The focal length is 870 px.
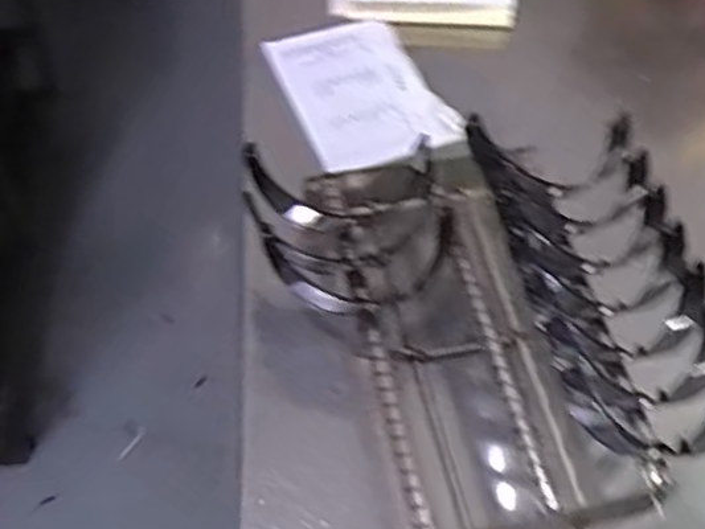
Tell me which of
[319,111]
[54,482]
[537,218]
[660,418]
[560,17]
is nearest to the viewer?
[660,418]

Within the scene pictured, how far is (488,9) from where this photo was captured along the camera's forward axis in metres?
0.900

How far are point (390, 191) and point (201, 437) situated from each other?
2.956 feet

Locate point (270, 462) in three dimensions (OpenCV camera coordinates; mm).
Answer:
(-61, 149, 659)

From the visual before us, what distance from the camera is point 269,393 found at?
68.6 cm

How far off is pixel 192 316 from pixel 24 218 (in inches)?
13.11

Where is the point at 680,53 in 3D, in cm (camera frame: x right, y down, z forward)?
(39.3, -25.3, 102.3)

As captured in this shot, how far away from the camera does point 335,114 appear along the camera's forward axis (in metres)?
0.824

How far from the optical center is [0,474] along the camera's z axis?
56.80 inches

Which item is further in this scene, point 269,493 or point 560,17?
point 560,17

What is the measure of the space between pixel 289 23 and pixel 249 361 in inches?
15.90

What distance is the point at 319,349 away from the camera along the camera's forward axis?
73.6cm

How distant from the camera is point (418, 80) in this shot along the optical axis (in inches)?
33.75

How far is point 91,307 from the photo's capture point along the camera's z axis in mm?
1553

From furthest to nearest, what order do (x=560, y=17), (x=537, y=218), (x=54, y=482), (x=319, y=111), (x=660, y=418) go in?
(x=54, y=482) → (x=560, y=17) → (x=319, y=111) → (x=537, y=218) → (x=660, y=418)

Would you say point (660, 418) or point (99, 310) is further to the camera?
point (99, 310)

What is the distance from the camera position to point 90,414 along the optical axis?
4.875ft

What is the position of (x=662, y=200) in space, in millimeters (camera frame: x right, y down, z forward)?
(247, -51, 685)

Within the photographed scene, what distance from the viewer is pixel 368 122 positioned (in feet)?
2.688

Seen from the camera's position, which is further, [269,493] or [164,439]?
[164,439]

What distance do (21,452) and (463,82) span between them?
0.962 m

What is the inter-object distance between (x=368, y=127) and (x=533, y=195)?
190mm

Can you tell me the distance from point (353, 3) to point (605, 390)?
47.8 cm
